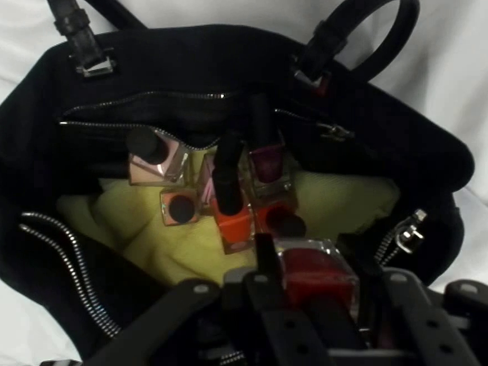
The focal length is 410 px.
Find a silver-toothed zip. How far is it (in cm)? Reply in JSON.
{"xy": [105, 322], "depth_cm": 22.8}
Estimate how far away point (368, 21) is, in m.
0.290
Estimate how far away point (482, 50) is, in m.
0.291
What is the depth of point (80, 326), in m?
0.226
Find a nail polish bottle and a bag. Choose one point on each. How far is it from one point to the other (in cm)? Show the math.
Nail polish bottle: pixel (179, 201), depth ≈ 28.9 cm
Bag: pixel (167, 78), depth ≈ 25.6 cm
Difference in the image plane ≈ 7.7 cm
Depth difference = 28.9 − 25.6 = 3.3 cm
Distance = √(difference in the image plane² + depth difference²) = √(7.7² + 3.3²) = 8.4 cm
